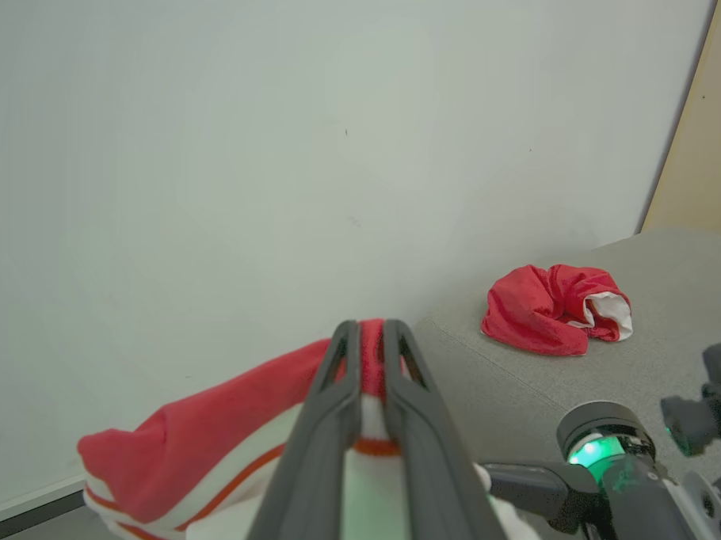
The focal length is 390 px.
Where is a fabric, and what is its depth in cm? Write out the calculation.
Location: (562, 306)
Edges: (556, 265), (556, 355)
Size in pixels = 355 - 265 = 90 px
Physical size ~ 13.1 cm
Depth = focal length * physical size / size in pixels = 390 * 13.1 / 90 = 56.8 cm
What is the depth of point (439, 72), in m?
0.736
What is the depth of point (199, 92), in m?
0.530
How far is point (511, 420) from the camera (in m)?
0.519
